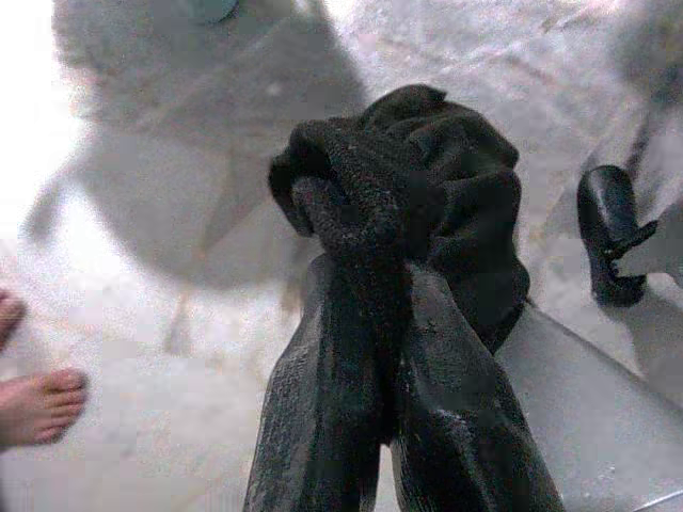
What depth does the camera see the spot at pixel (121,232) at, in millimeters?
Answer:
around 628 millimeters
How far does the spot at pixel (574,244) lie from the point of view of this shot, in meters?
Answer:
around 0.60 meters
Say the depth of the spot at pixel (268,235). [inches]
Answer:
around 24 inches
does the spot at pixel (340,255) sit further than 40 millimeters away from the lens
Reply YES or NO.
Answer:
YES
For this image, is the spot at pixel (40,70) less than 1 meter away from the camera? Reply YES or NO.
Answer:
YES
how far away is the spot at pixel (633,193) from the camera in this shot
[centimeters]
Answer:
around 58 centimeters
